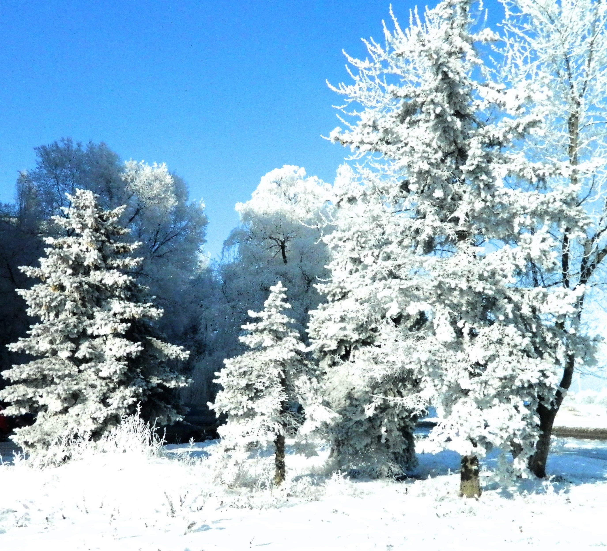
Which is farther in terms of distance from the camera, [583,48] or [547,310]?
[583,48]

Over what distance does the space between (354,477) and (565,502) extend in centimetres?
473

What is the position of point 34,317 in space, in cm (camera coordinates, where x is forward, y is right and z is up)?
(2414, -1248, -195)

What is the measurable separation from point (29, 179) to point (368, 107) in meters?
22.1

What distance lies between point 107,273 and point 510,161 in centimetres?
980

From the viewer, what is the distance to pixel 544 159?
11.9m

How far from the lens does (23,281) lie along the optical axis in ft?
81.3

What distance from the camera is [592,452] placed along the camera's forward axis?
56.7 feet

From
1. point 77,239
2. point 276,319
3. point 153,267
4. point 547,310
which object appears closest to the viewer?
point 547,310

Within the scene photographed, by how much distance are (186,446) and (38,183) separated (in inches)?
644

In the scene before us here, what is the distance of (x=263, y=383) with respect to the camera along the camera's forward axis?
10344mm

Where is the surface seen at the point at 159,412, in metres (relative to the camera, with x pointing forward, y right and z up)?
(13.53, -3.73, -3.56)

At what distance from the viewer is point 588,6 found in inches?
457

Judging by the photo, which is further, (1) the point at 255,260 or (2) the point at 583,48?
(1) the point at 255,260

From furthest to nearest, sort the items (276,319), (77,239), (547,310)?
1. (77,239)
2. (276,319)
3. (547,310)

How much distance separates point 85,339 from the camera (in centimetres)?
1304

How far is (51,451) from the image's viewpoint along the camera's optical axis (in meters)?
11.6

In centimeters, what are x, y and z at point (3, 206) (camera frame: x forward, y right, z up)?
(2716, -1565, 362)

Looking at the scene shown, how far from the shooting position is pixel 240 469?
10.2m

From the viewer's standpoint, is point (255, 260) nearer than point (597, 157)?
No

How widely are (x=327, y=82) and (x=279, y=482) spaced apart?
8.72 m

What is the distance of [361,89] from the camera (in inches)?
456

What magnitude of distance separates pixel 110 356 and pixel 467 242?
28.0ft
